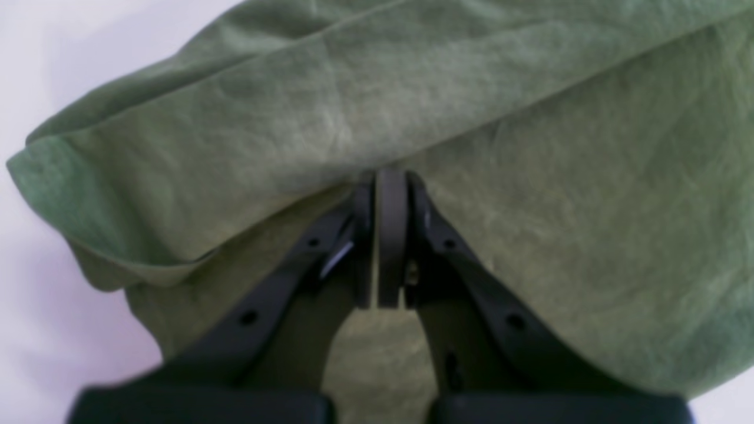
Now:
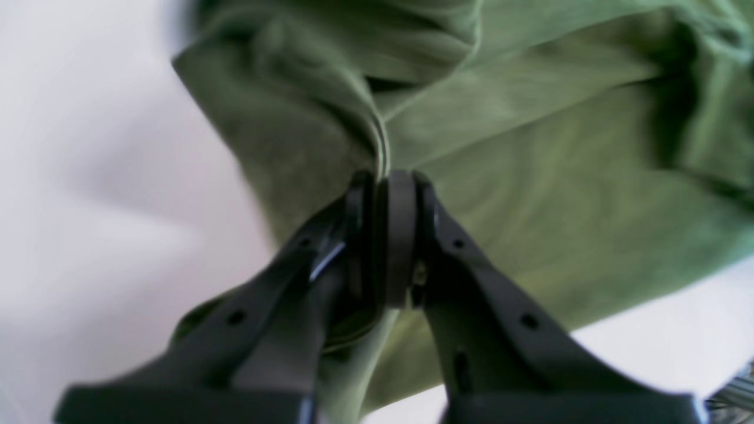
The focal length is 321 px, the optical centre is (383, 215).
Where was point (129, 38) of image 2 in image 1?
out of view
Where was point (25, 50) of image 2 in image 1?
out of view
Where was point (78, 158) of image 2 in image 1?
[135, 66]
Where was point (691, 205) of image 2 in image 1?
out of view
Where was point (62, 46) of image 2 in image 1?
out of view
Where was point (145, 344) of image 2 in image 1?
hidden
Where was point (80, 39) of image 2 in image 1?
out of view
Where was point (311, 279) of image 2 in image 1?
on the gripper
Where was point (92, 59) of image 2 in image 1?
out of view
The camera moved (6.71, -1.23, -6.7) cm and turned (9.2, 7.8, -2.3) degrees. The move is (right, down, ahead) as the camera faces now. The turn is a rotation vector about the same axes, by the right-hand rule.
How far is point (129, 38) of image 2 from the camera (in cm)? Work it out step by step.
Same point in image 1: out of view, so can't triangulate
Estimated depth ≈ 20.6 cm
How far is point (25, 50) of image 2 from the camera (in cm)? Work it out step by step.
Same point in image 1: out of view, so can't triangulate
Estimated depth ≈ 20.8 cm
